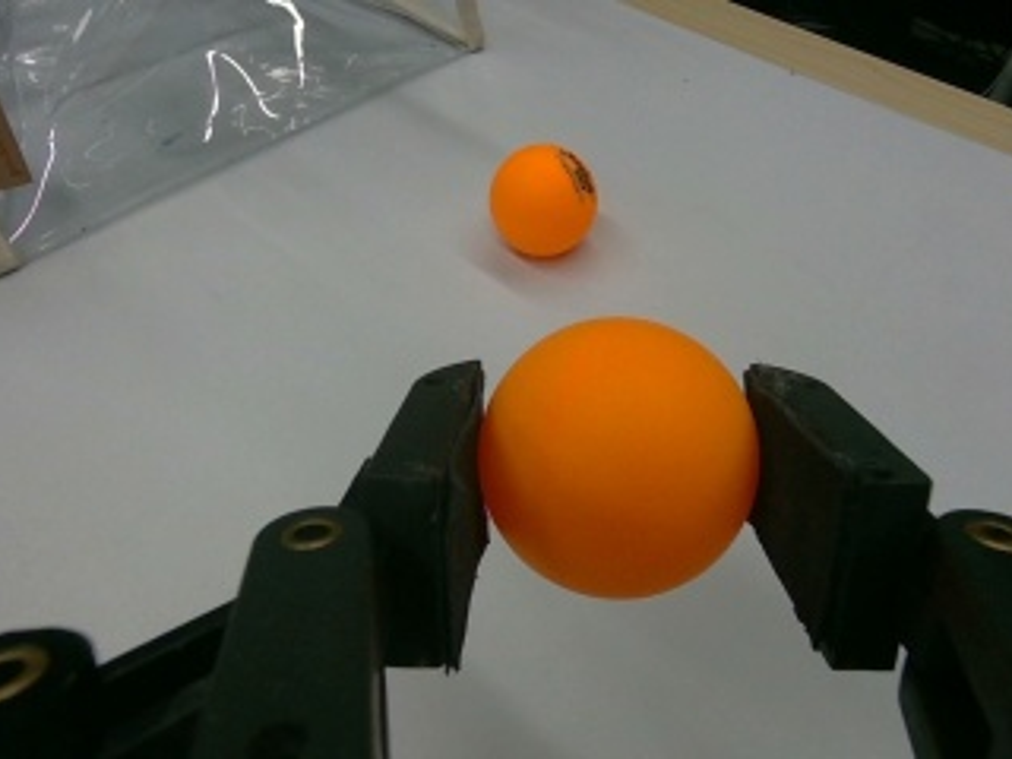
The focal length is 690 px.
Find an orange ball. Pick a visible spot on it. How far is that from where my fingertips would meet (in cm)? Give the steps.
Where the fingertips would meet: pixel (613, 418), depth ≈ 11.2 cm
Orange ball: pixel (542, 191), depth ≈ 23.6 cm
Forward = object depth - fingertip depth = 23.6 - 11.2 = 12.4 cm
Right of the fingertips ≈ -1.4 cm
Down from the fingertips ≈ -7.1 cm
Straight-line distance = √(forward² + right² + down²) = √(12.4² + (-1.4)² + (-7.1)²) = 14.4 cm
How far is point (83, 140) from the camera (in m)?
0.300
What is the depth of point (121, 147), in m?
0.299
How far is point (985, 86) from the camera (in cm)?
156.6
